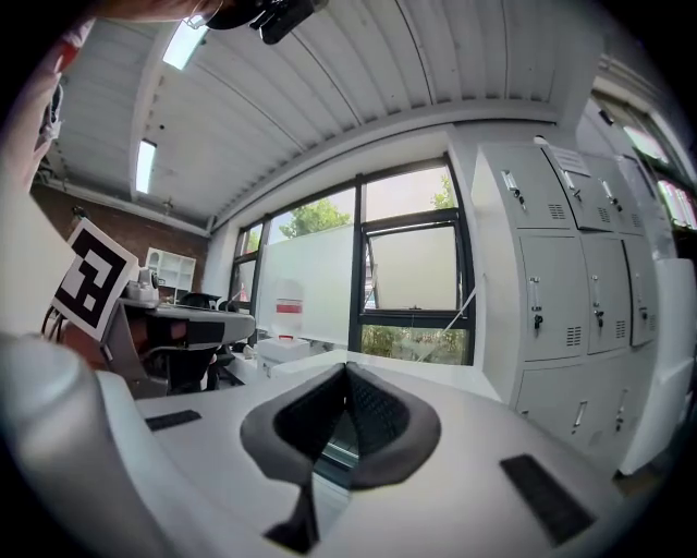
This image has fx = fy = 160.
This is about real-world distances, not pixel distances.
line length pixel (x=312, y=294) to pixel (x=450, y=205) = 158 centimetres
distance from camera to pixel (x=211, y=290) = 253 centimetres
depth at pixel (x=415, y=314) = 119 centimetres
distance camera to pixel (x=450, y=205) = 121 centimetres
deeper object, pixel (x=391, y=133) vs pixel (x=308, y=132) = pixel (x=308, y=132)
camera depth of pixel (x=312, y=294) = 173 centimetres
true distance pixel (x=308, y=132) to pixel (x=211, y=290) = 295 centimetres
pixel (x=381, y=253) z distance from camera = 153 centimetres
